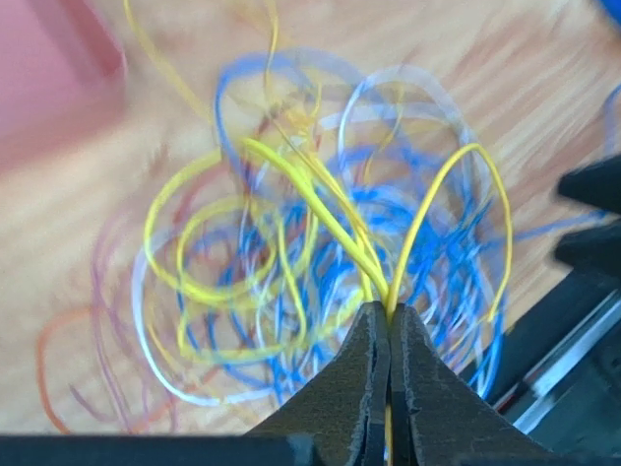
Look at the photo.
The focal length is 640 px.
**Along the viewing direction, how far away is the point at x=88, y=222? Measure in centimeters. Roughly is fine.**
Close to 35 cm.

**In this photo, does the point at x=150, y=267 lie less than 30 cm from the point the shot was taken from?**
no

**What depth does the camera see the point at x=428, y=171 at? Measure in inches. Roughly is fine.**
Close to 16 in.

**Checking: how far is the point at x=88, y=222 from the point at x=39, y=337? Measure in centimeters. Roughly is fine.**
~6 cm

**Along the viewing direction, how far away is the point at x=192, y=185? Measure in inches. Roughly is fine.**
Approximately 15 in.

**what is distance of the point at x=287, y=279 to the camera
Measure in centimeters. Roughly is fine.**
The point at x=287, y=279 sits about 37 cm away.

